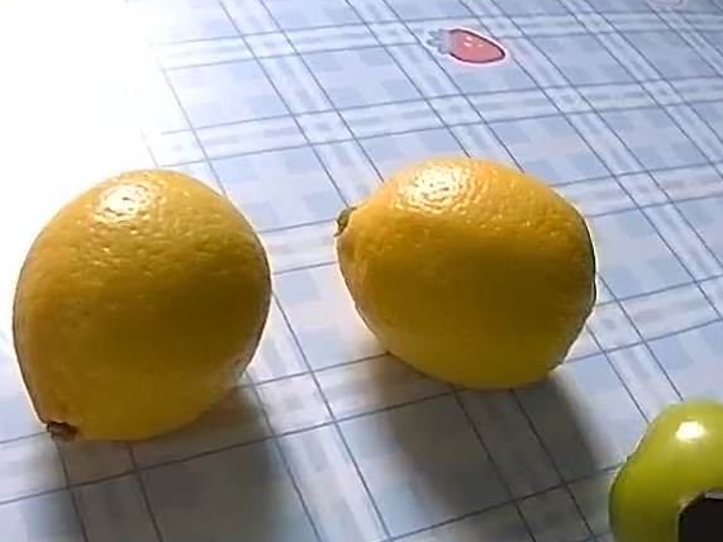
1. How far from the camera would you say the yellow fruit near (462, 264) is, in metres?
Approximately 0.201 m.
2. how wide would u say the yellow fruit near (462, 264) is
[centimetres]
6.2 cm, roughly.
